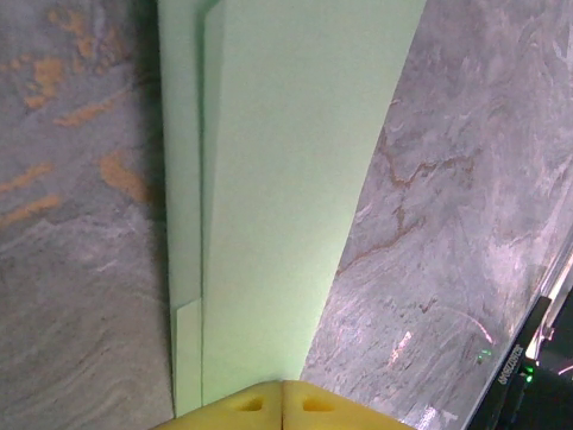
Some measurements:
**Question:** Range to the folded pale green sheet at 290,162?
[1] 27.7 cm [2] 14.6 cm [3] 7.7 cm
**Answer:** 3

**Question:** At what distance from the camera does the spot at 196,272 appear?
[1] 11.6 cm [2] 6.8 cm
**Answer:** 2

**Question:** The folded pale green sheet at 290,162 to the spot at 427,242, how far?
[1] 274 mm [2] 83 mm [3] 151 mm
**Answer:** 2

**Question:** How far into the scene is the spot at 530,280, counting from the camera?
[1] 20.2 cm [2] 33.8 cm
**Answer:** 2

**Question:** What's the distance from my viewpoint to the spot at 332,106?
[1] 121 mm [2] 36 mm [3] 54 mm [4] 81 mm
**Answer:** 4

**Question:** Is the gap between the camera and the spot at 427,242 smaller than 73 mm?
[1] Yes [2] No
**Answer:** 2

